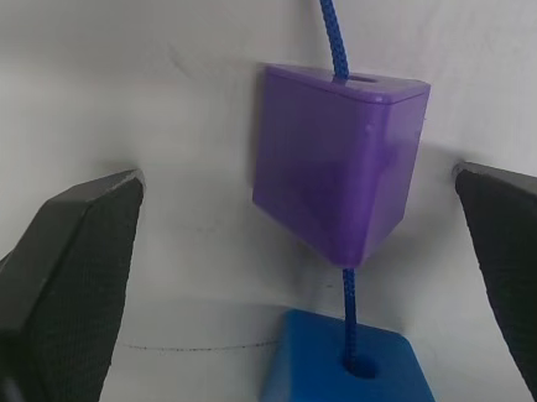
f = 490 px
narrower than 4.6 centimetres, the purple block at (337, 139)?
yes
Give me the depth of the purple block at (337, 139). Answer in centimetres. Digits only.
7.8
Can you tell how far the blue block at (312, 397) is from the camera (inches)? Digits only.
3.4
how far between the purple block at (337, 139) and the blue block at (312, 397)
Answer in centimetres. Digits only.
4.8
